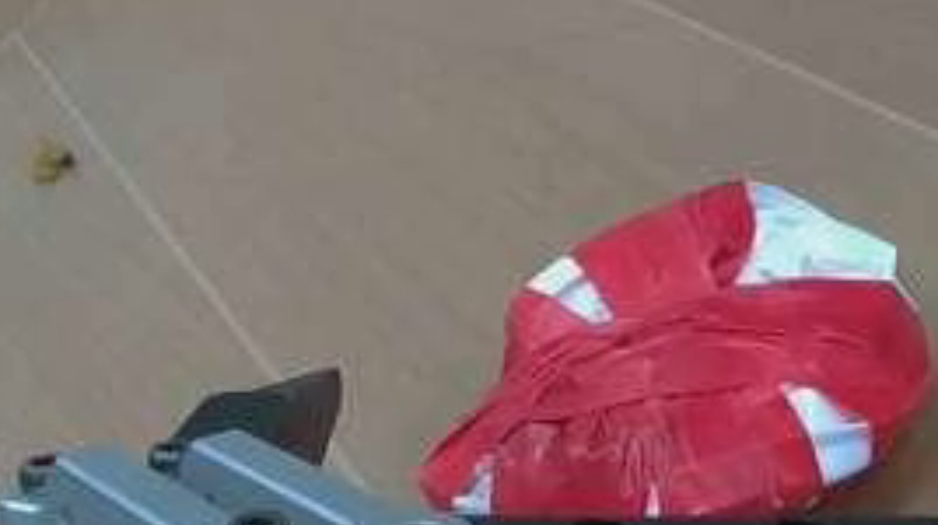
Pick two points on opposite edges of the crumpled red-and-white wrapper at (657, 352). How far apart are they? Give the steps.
Real span ≈ 7.3 cm
Opposite edges: (505, 356), (929, 345)
Apparent span = √((929 − 505)² + (356 − 345)²) = 424 px
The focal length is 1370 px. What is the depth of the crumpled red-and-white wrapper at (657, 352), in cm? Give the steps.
Depth = focal length × real span ÷ apparent span = 1370 × 7.3 ÷ 424 = 23.6 cm
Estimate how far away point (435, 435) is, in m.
0.28
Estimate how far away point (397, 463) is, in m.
0.28
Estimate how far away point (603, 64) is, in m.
0.37
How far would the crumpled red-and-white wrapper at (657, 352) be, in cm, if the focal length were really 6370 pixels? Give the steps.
Depth = focal length × real span ÷ apparent span = 6370 × 7.3 ÷ 424 = 109.7 cm
